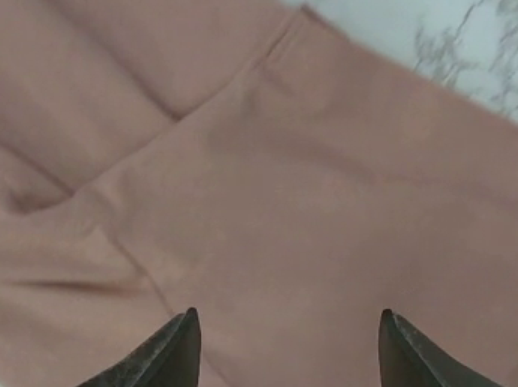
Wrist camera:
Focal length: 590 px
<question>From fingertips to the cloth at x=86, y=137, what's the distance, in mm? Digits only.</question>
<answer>161</answer>
